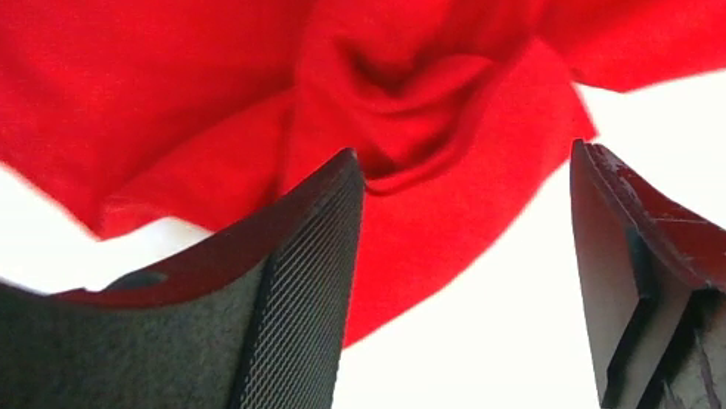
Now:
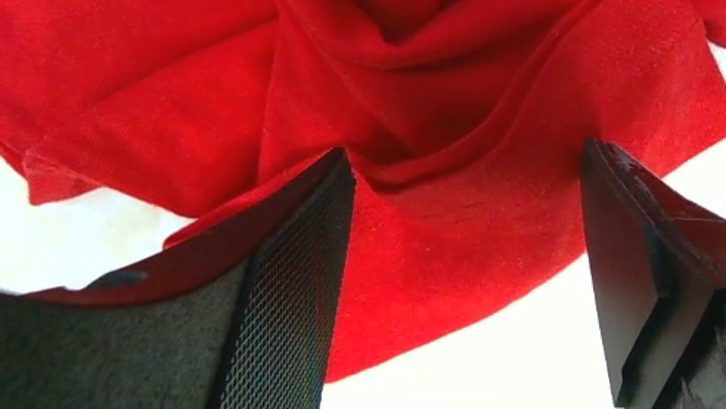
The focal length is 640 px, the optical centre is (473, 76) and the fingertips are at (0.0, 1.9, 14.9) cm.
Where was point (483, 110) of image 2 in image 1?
[443, 138]
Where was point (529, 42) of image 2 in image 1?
[465, 86]
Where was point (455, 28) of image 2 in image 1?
[422, 80]
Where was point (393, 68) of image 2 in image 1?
[387, 115]
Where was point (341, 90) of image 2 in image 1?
[351, 133]
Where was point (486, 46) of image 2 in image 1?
[440, 90]
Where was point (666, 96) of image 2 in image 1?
[554, 122]
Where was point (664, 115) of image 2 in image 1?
[554, 134]
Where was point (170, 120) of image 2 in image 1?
[214, 165]
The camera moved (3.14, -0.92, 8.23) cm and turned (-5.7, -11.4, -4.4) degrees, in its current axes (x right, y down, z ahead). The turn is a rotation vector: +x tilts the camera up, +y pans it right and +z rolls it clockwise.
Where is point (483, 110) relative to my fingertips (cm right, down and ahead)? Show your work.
Match in image 1: (443, 138)
Lens distortion: small
With the camera's turn undone = (443, 138) rotated by (5.7, 11.4, 4.4) degrees = (569, 77)
Parallax in x = 569 - 483 = 86 px
Pixels from centre = 569 - 473 = 96 px
Depth = (focal length · move right - pixels from centre · move ahead) / parallax = (640 · 3.14 - 96 · 8.23) / 86 = (2009.6 - 790.08) / 86 = 1219.52 / 86 = 14.2 cm
Right of the camera = (x - centre x) · depth / focal length = (483 - 473) · 14.2 / 640 = 0.2 cm
Down from the camera = (y - centre y) · depth / focal length = (110 - 76) · 14.2 / 640 = 0.8 cm
Offset = (right, down, depth) - fingertips = (0.2, 0.8, 14.2) - (0.0, 1.9, 14.9) = (0.2, -1.1, -0.7) cm
Between the fingers? maybe
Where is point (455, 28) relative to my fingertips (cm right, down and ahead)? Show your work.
Match in image 1: (422, 80)
Lens distortion: small
With the camera's turn undone = (422, 80) rotated by (5.7, 11.4, 4.4) degrees = (552, 17)
Parallax in x = 552 - 455 = 97 px
Pixels from centre = 552 - 473 = 79 px
Depth = (focal length · move right - pixels from centre · move ahead) / parallax = (640 · 3.14 - 79 · 8.23) / 97 = (2009.6 - 650.17) / 97 = 1359.43 / 97 = 14.0 cm
Right of the camera = (x - centre x) · depth / focal length = (455 - 473) · 14.0 / 640 = -0.4 cm
Down from the camera = (y - centre y) · depth / focal length = (28 - 76) · 14.0 / 640 = -1.1 cm
Offset = (right, down, depth) - fingertips = (-0.4, -1.1, 14.0) - (0.0, 1.9, 14.9) = (-0.4, -3.0, -0.9) cm
Between the fingers? no
